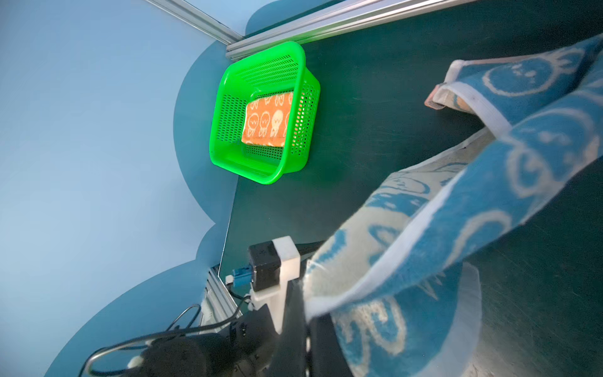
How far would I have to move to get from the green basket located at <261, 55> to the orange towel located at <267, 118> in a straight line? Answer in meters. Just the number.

0.140

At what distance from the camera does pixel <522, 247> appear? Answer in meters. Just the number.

0.230

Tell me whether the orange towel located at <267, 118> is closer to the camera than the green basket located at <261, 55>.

No

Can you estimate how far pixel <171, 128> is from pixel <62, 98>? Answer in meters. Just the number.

0.205

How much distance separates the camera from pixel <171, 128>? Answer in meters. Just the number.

0.594

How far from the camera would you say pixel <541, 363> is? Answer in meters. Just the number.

0.212

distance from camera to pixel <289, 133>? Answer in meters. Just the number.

0.382

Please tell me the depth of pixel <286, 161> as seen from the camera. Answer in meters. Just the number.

0.387

